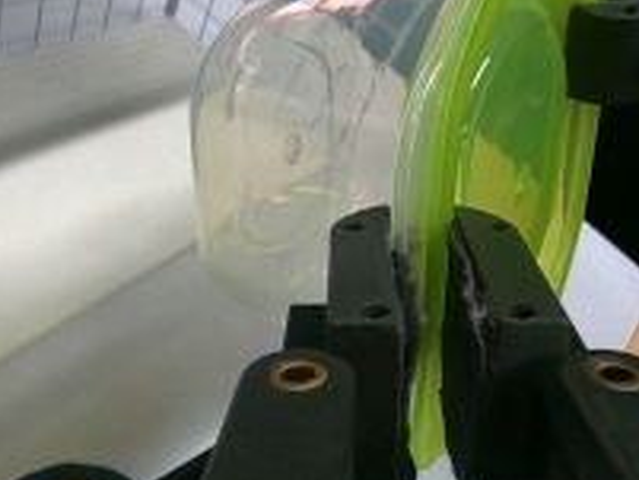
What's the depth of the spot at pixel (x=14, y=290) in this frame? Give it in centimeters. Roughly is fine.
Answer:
Its depth is about 30 centimeters.
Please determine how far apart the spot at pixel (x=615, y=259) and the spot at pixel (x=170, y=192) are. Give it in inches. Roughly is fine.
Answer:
Just about 14 inches.
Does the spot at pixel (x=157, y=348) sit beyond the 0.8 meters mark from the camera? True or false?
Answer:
false
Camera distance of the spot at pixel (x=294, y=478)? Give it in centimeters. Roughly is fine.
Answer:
The depth is 5 centimeters.
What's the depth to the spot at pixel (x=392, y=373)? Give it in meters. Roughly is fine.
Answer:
The depth is 0.07 meters.
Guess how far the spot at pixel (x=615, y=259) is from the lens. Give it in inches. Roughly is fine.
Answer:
Somewhere near 21 inches.
